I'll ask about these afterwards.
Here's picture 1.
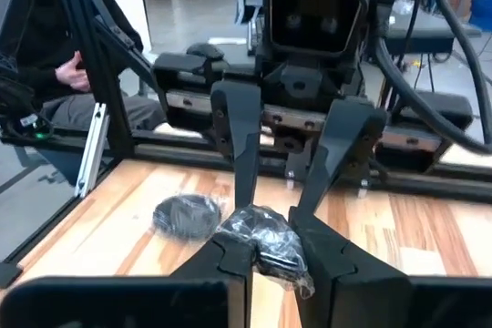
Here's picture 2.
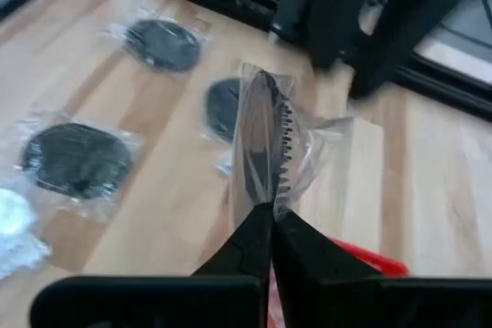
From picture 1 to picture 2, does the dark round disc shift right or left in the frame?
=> Left.
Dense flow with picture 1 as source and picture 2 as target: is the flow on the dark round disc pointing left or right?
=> Left.
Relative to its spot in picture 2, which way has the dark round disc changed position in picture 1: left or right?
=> Right.
